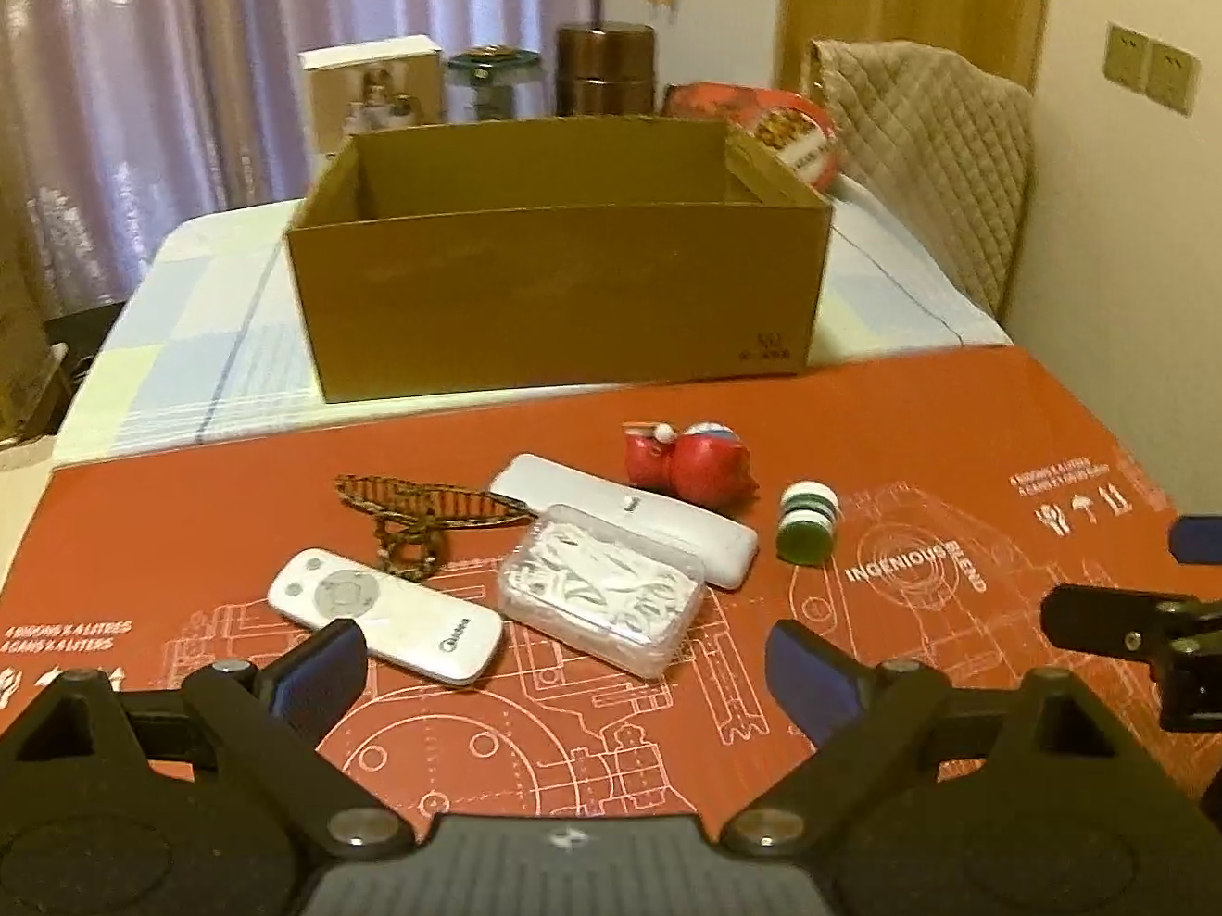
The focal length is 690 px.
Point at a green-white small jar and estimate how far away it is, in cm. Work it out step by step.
Pixel: (804, 521)
Endpoints: (803, 566), (813, 480)
Span in the image = √((813 - 803)² + (566 - 480)²) = 87 px
Physical span ≈ 4.4 cm
Distance from the camera = focal length · physical span / span in the image = 690 · 4.4 / 87 = 34.9 cm
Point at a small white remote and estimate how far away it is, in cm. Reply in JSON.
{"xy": [385, 627], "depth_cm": 29.5}
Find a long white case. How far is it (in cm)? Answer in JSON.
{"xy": [624, 517], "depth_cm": 34.9}
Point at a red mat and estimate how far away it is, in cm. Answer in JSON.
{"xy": [910, 427], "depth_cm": 42.5}
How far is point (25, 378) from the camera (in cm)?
95.8
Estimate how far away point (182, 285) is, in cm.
58.2
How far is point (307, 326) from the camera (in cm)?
39.9
